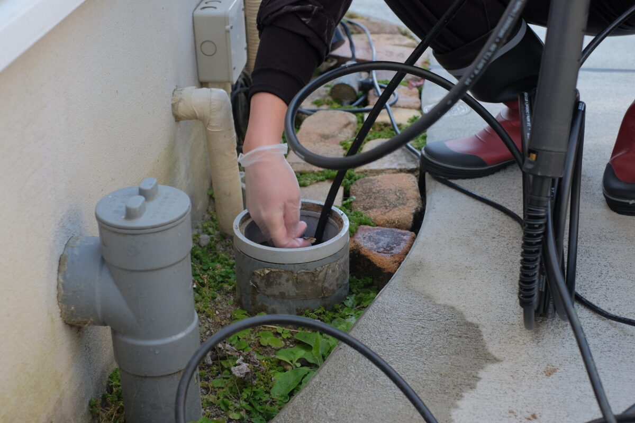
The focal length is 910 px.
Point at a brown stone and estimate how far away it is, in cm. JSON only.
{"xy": [379, 48], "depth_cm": 271.6}
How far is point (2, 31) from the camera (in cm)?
100.8
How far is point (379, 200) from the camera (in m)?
1.75
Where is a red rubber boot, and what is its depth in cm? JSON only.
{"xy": [474, 150], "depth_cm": 171.8}
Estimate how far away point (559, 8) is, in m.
1.03
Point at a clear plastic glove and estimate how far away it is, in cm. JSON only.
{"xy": [273, 196], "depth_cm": 130.0}
